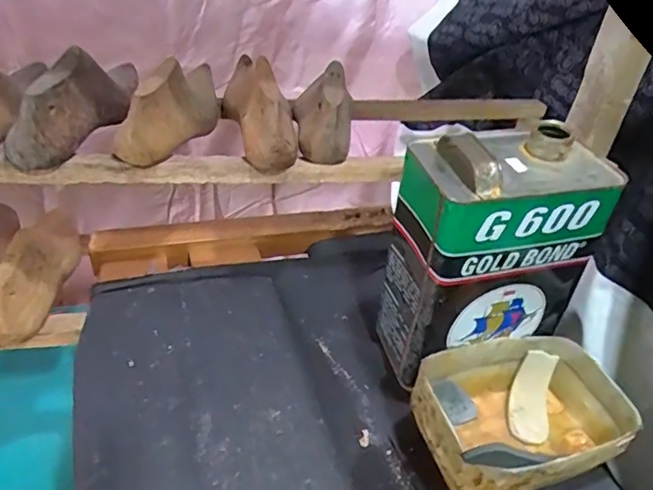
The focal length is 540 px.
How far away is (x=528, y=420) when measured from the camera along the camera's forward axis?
52.0 centimetres

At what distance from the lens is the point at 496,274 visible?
47.3 cm

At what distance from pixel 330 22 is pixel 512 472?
0.906 metres

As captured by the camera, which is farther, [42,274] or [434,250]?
[42,274]

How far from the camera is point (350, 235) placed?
763 millimetres

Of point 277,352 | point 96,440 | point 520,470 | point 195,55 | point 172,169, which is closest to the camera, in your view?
point 520,470

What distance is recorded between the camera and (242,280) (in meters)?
0.672

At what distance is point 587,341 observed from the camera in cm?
75.9

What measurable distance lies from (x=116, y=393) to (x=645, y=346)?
662 millimetres

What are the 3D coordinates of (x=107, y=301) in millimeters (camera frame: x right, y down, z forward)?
(-251, 65, 621)

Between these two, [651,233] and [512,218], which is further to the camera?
[651,233]

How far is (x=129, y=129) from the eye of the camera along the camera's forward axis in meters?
0.500

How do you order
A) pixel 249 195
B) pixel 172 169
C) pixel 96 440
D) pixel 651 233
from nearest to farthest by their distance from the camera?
pixel 96 440 < pixel 172 169 < pixel 651 233 < pixel 249 195

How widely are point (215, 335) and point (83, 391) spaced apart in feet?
0.459

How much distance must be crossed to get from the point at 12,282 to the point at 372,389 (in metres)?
0.401

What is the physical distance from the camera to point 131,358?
55.1cm

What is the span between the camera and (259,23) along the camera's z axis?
1025 millimetres

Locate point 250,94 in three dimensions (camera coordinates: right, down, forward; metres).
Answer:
(-0.081, -0.161, 0.577)

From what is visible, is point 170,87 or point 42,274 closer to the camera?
point 170,87

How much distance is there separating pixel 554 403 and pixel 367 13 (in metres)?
0.826

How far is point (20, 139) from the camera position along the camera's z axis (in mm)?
465

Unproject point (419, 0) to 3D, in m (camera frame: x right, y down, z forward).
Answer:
(0.178, -0.465, 1.029)

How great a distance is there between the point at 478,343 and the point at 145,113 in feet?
1.257
